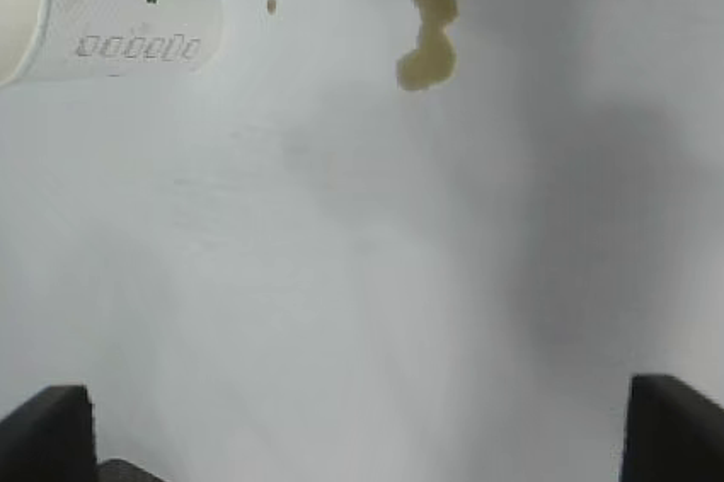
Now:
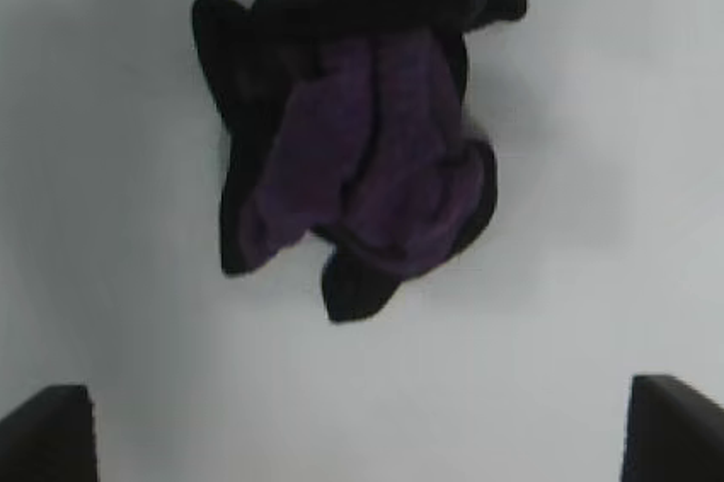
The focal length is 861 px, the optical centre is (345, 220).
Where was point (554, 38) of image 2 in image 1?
out of view
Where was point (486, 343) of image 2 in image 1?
out of view
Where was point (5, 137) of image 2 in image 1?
[586, 79]
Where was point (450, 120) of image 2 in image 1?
out of view
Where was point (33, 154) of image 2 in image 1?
[607, 90]
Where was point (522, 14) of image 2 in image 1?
out of view
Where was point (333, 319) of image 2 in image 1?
out of view
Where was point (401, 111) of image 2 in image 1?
out of view
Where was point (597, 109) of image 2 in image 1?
out of view
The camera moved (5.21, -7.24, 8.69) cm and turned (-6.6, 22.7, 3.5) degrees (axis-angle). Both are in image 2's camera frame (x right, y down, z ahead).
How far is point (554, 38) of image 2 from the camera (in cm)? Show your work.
Same point in image 1: out of view, so can't triangulate
Depth by eye ≈ 20.6 cm
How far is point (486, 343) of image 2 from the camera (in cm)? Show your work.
Same point in image 1: out of view, so can't triangulate
Depth by eye ≈ 22.4 cm
